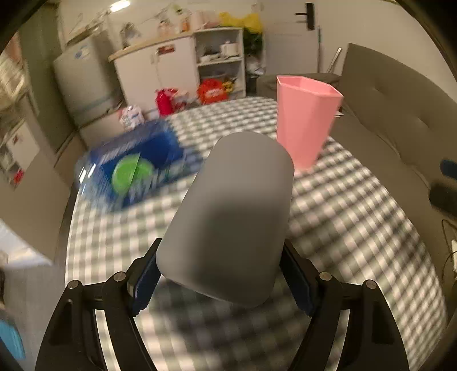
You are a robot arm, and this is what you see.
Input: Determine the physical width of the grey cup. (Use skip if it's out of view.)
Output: 59 millimeters
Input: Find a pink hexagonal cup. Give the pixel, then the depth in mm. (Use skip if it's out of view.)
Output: (305, 119), 132 millimeters
